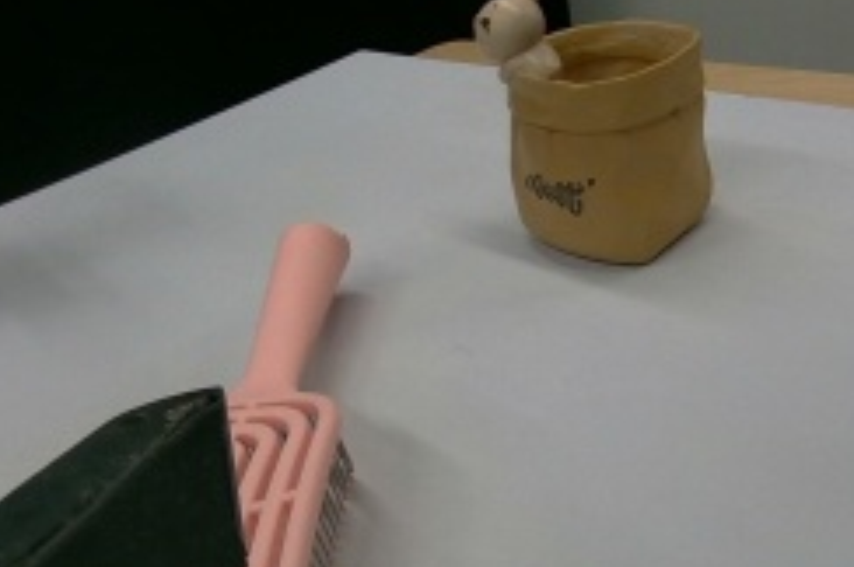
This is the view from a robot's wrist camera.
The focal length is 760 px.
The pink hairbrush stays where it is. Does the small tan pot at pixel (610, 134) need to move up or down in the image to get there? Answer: Down
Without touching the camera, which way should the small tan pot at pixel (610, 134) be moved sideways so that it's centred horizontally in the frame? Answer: Left
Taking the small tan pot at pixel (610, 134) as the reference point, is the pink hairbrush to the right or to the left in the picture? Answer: Left
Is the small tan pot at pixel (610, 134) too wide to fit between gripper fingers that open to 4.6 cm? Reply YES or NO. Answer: YES
